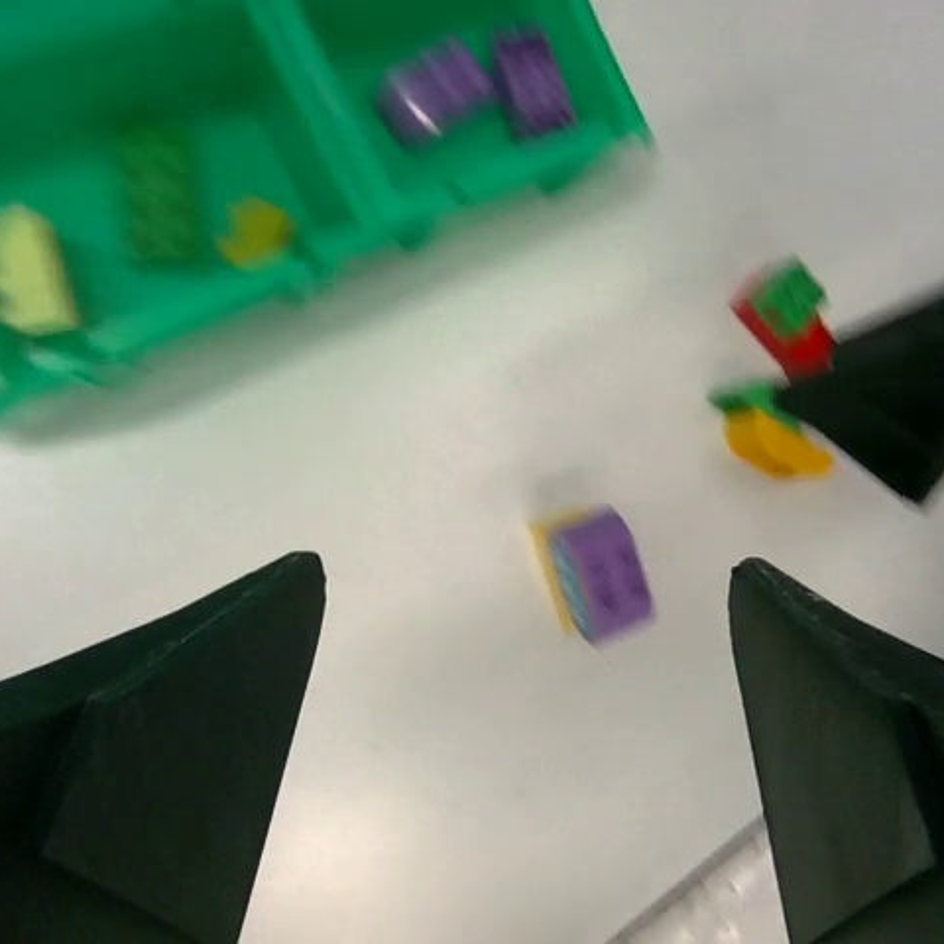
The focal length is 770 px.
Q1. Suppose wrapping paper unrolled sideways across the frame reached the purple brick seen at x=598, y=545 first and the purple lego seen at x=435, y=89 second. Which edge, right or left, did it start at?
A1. right

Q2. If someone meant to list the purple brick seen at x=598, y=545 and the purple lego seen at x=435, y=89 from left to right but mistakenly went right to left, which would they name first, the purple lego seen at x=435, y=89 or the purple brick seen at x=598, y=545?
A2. the purple brick

